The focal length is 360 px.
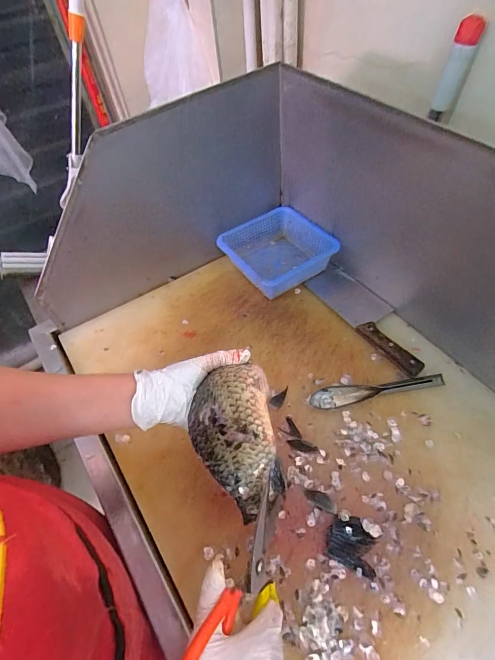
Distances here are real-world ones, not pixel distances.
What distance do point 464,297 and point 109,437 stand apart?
540mm

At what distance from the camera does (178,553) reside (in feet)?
1.44

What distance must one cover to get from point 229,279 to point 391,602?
543 mm

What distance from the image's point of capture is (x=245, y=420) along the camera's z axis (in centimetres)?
36.4

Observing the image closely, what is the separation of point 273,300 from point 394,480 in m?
0.35

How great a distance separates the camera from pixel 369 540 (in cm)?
43.6

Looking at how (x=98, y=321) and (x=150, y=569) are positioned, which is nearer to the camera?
(x=150, y=569)

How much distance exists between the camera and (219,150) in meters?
0.61

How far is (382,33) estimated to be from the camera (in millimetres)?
592

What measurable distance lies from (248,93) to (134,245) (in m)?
0.30

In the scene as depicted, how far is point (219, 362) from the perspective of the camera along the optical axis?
0.44 metres

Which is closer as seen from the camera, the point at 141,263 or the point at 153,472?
the point at 153,472

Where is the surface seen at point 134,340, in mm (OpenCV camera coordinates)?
(-198, 19, 639)

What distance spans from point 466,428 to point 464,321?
0.498 feet

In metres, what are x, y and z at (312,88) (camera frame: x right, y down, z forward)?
(0.091, -0.340, 0.512)

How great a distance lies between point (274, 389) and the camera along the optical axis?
1.864 ft

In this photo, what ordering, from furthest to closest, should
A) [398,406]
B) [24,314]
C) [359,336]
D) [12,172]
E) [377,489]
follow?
1. [24,314]
2. [12,172]
3. [359,336]
4. [398,406]
5. [377,489]

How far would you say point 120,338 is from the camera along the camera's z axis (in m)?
0.64

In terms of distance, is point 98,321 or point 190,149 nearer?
point 190,149

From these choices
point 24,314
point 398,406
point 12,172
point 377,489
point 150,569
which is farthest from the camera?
point 24,314

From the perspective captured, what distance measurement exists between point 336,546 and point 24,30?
3.964ft

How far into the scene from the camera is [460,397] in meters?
0.53

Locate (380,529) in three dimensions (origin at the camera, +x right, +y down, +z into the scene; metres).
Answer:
(0.162, 0.243, 0.444)
